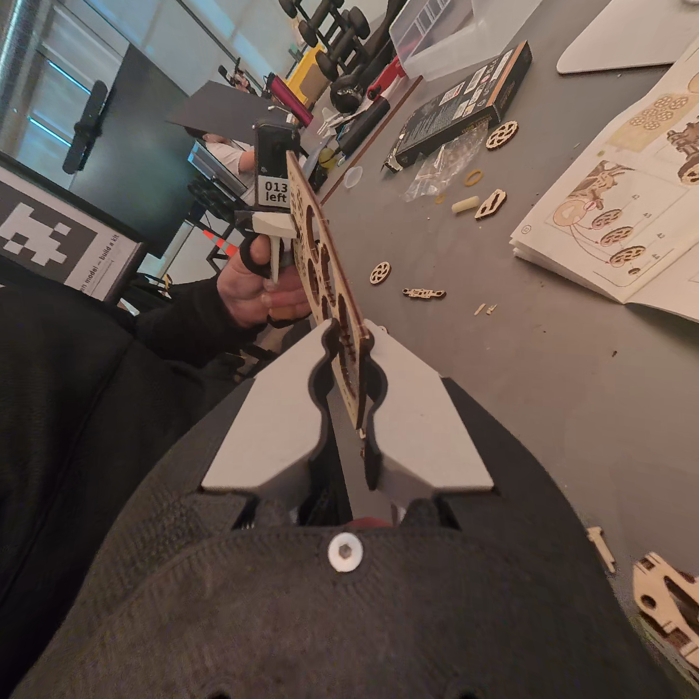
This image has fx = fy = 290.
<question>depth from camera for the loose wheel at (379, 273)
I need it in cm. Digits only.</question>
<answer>37.0</answer>
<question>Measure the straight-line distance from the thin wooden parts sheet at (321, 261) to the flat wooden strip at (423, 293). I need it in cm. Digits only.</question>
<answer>16.0</answer>
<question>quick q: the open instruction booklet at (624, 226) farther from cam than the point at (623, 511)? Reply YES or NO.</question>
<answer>YES.</answer>
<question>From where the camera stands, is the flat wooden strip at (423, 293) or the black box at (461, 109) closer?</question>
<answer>flat wooden strip</answer>
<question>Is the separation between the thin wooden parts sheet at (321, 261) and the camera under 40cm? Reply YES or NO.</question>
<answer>YES.</answer>
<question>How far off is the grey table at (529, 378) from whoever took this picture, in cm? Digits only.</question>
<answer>18.9</answer>
